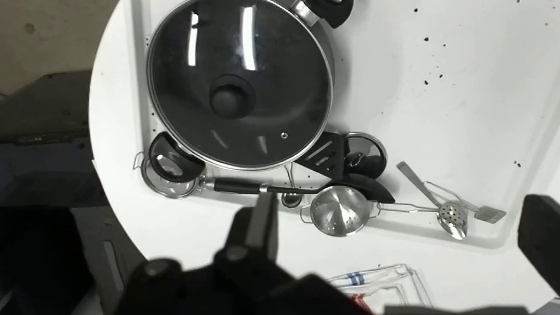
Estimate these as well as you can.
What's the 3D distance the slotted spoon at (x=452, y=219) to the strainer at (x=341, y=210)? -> About 17.9 centimetres.
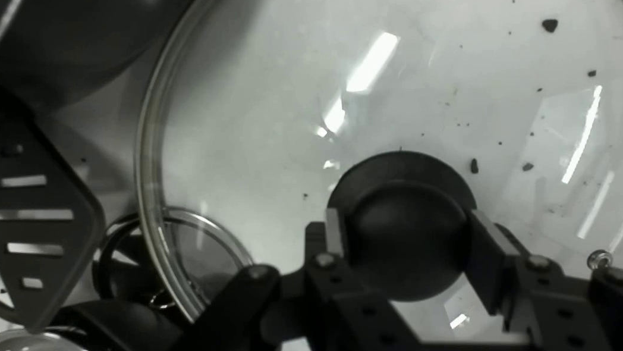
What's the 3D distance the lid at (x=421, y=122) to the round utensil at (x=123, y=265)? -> About 18.0 centimetres.
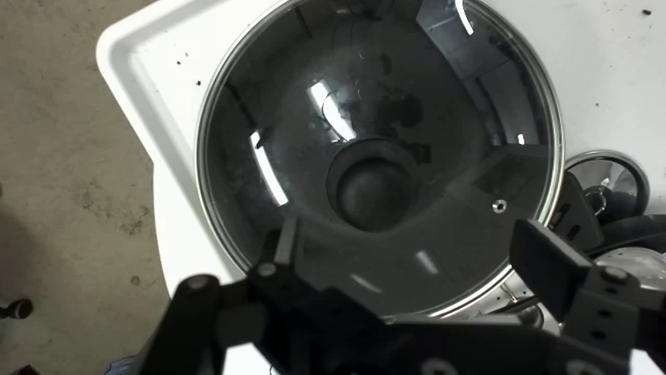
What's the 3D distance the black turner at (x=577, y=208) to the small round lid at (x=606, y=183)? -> About 6.5 centimetres.
